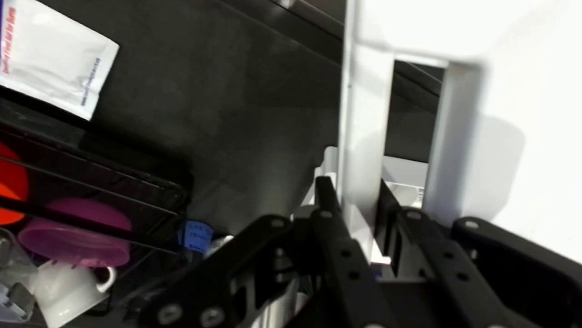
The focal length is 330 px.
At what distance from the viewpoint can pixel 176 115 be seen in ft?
1.139

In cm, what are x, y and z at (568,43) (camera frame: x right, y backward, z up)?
(9.0, -10.8, 3.9)

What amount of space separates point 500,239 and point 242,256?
85mm

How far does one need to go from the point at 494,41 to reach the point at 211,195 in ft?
1.358

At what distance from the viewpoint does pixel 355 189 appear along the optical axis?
0.142 m

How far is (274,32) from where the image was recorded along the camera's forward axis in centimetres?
26.9

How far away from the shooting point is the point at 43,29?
0.887ft

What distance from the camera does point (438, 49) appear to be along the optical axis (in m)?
0.115

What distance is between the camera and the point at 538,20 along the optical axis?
10.6 centimetres

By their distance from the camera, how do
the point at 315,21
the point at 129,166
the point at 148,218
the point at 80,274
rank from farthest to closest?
the point at 80,274
the point at 148,218
the point at 129,166
the point at 315,21

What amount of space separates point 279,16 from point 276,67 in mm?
46

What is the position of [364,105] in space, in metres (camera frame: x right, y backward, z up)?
(0.028, -0.128, 0.023)

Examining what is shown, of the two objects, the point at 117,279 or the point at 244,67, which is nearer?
the point at 244,67

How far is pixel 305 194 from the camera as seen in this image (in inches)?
18.53

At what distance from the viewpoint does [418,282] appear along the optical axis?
0.094m

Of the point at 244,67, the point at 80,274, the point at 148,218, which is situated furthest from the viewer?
the point at 80,274

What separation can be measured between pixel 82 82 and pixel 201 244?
301mm

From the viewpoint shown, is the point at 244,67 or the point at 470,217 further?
the point at 244,67

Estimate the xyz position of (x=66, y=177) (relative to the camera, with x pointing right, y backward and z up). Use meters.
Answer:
(-0.234, -0.347, -0.014)

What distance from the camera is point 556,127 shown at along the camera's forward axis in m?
0.120

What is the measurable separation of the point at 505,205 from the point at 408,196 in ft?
0.816

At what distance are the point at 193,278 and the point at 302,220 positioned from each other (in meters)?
0.051

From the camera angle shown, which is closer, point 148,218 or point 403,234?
point 403,234
